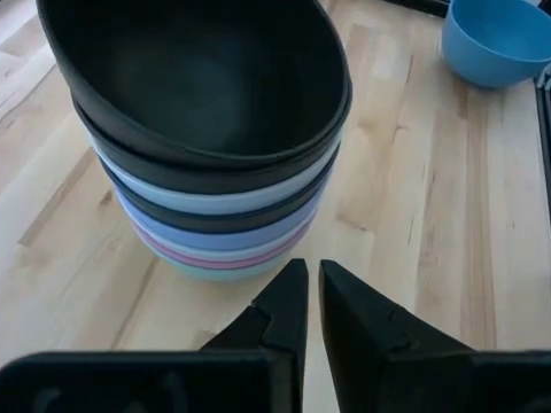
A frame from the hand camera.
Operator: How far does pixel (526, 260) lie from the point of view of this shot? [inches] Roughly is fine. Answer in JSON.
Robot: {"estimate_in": 15}
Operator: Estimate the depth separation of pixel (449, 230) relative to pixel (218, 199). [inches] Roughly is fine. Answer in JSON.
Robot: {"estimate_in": 8}
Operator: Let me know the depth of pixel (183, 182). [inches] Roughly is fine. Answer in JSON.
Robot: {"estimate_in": 6}
